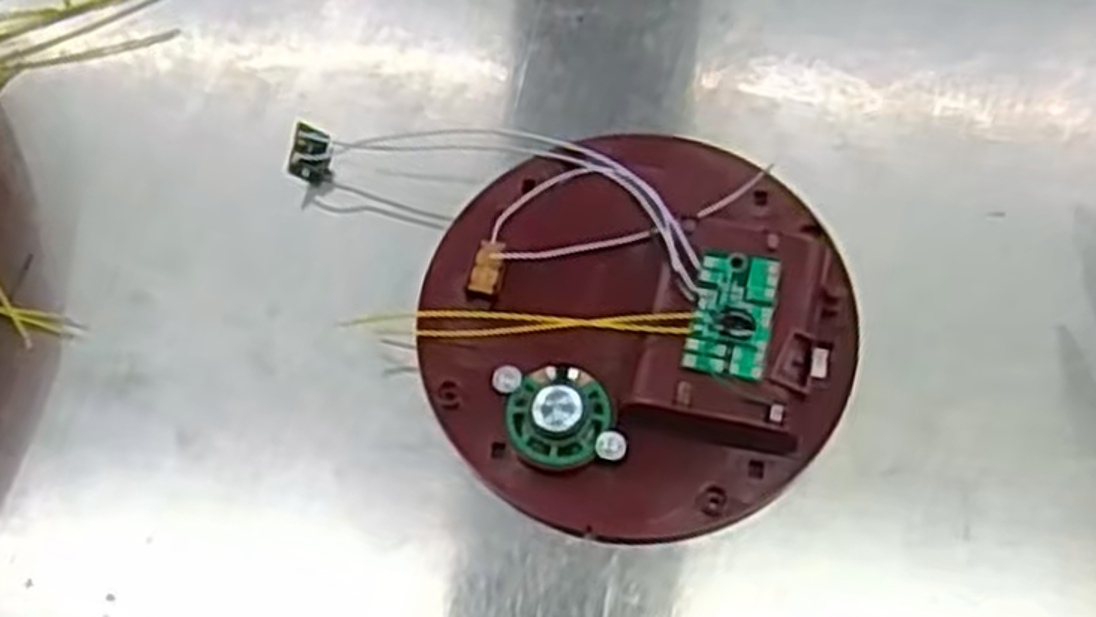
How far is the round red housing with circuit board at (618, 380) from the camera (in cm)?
32.4
